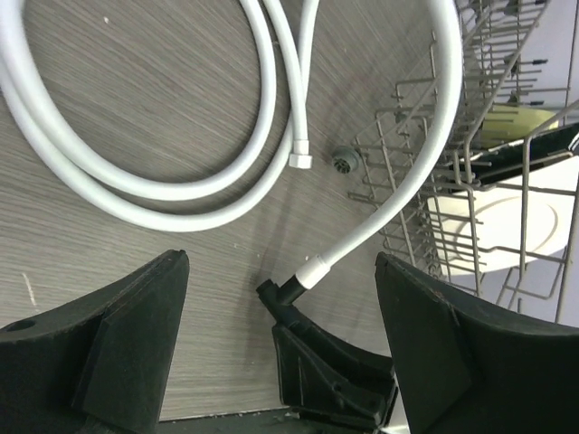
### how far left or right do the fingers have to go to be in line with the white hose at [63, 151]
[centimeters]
13.5 cm left.

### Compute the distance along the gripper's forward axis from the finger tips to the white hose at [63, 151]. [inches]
3.5 in.

